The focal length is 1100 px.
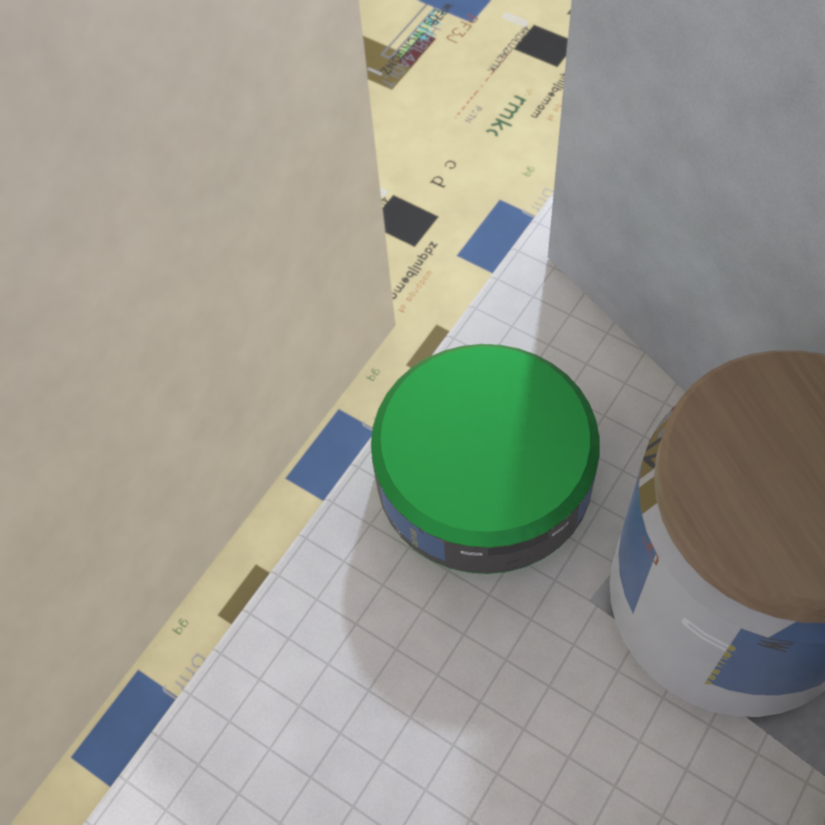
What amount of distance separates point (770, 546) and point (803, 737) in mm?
117

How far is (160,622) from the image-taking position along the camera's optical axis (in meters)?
1.07

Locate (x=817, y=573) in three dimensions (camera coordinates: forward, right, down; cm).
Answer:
(29.6, 10.9, 4.3)

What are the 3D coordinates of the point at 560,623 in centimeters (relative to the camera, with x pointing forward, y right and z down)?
(40.6, 5.5, 7.8)

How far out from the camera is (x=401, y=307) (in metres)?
1.25

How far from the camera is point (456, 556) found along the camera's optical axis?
40.2 cm

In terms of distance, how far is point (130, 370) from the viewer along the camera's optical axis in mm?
816

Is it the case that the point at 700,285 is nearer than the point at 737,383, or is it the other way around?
the point at 737,383

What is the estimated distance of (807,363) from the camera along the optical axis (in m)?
0.33

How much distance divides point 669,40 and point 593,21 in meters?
0.04

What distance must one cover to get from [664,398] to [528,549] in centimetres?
9.7

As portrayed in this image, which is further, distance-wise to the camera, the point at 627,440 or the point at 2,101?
the point at 2,101

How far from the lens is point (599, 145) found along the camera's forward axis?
40.1 cm

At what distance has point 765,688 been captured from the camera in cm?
34.9

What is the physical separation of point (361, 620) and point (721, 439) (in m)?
0.16

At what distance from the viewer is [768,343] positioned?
0.38 metres

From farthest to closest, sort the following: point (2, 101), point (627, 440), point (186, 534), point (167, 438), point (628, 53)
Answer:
point (186, 534) > point (167, 438) > point (2, 101) > point (627, 440) > point (628, 53)

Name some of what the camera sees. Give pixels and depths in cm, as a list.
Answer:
- can [485,458]: 40.2 cm
